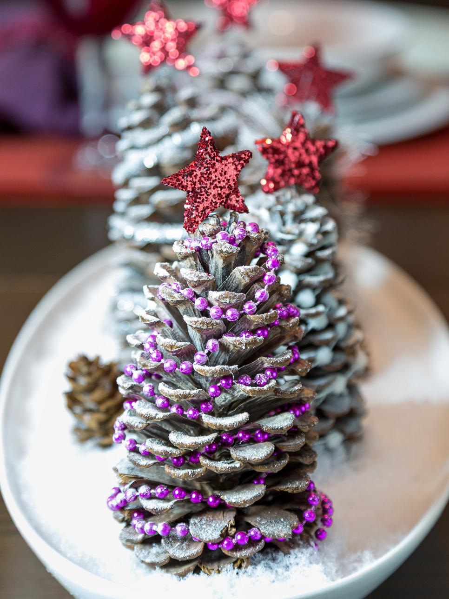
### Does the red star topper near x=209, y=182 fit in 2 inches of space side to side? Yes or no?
yes

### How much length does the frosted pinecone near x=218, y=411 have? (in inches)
From one end to the other, the frosted pinecone near x=218, y=411 is roughly 4.3 inches.

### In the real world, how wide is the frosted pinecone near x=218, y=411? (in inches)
The width across the frosted pinecone near x=218, y=411 works out to 2.3 inches.

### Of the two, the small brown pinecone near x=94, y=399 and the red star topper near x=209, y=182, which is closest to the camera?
Comparing the small brown pinecone near x=94, y=399 and the red star topper near x=209, y=182, the smaller distance from the camera belongs to the red star topper.

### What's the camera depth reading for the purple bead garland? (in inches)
The camera depth at the purple bead garland is 12.9 inches.

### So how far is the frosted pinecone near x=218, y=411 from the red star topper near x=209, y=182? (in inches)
Going straight from the frosted pinecone near x=218, y=411 to the red star topper near x=209, y=182 covers 2.8 inches.

